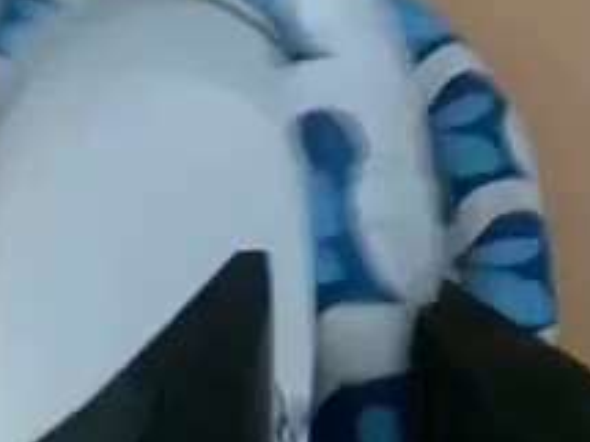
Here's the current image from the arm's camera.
Weighing the spot at pixel (525, 119) against the spot at pixel (190, 267) for camera distance, the nearer is the spot at pixel (190, 267).
Weighing the spot at pixel (588, 75) against the spot at pixel (531, 385) for camera distance, the nearer is the spot at pixel (531, 385).
Weighing the spot at pixel (144, 292) against the spot at pixel (190, 388) for camera distance, the nearer is the spot at pixel (190, 388).
